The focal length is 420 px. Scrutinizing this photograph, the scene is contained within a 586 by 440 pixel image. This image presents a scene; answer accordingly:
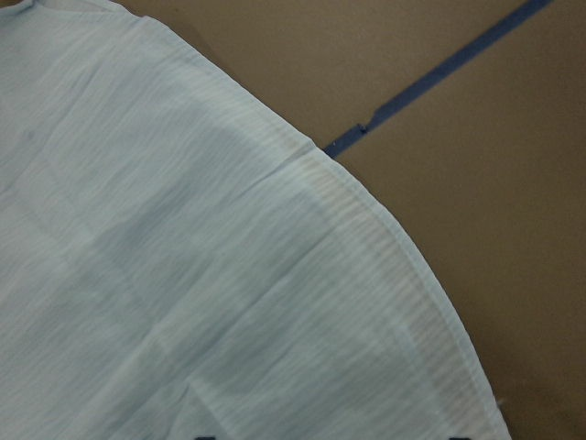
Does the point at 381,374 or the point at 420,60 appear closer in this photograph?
the point at 381,374

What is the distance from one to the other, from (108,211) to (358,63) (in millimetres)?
205

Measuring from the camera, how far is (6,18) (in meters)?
0.413

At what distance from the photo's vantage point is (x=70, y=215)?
0.321 m

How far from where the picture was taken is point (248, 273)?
0.857 feet

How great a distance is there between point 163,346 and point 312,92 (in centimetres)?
19.2

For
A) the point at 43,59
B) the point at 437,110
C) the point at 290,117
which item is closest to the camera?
the point at 437,110

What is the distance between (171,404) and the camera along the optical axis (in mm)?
255

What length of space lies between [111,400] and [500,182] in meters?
0.268

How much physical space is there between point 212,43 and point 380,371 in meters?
0.261

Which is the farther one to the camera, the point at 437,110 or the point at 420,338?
the point at 437,110

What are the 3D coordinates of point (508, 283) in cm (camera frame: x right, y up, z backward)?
(11.1, -3.4, -22.0)

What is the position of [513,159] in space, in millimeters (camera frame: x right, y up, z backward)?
(121, 32, -234)

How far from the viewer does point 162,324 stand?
270mm

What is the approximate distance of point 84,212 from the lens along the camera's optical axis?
317mm

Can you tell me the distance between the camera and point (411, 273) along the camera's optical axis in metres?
0.234

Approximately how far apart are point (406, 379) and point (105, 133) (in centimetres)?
28.0

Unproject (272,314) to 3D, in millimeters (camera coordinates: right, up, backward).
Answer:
(-13, -57, -250)

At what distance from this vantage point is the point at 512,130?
0.238 m

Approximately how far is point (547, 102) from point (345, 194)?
123 mm

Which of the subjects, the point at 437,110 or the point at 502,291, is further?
the point at 437,110

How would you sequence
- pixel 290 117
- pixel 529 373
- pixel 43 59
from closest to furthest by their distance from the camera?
pixel 529 373, pixel 290 117, pixel 43 59

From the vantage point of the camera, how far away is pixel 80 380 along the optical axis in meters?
0.278
